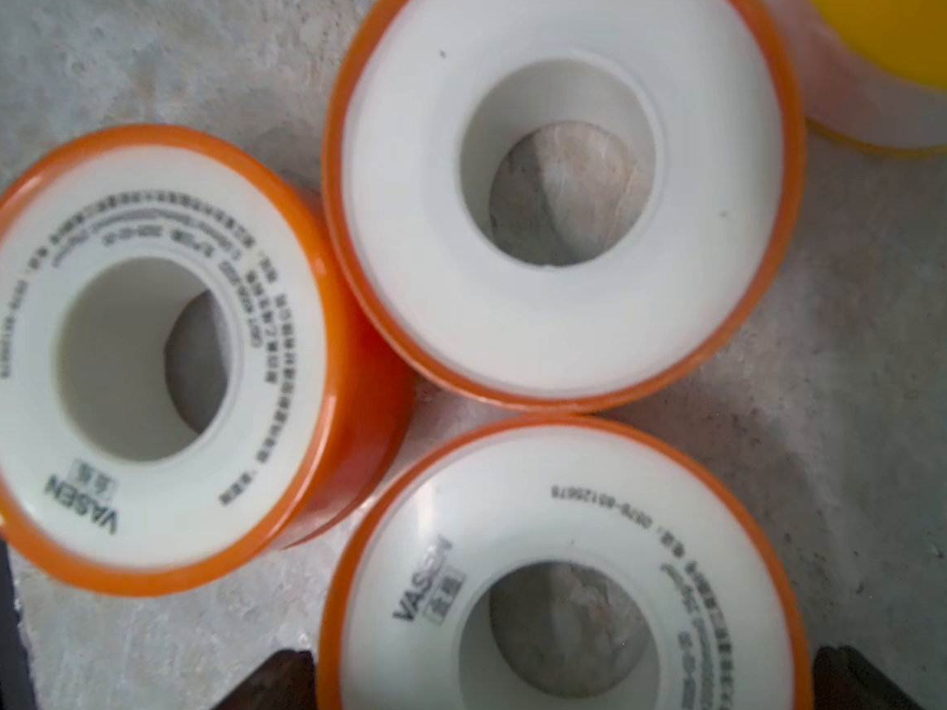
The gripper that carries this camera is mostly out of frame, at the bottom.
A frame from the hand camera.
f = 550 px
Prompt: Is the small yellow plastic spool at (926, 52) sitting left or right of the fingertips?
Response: right

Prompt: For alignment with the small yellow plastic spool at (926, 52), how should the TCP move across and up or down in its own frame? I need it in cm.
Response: 5.5 cm right, then 9.0 cm up

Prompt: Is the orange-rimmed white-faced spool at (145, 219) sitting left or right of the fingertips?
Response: left

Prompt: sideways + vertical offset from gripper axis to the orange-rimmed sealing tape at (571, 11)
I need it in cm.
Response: 0.2 cm right, then 9.6 cm up

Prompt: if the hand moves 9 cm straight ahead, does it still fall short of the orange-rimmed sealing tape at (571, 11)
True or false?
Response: false

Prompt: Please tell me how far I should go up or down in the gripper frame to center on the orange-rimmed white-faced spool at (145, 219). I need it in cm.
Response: 6.8 cm up

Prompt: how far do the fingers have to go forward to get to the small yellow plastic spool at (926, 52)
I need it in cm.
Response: 3.2 cm

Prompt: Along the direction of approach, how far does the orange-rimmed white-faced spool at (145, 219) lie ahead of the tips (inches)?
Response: 1.0 in

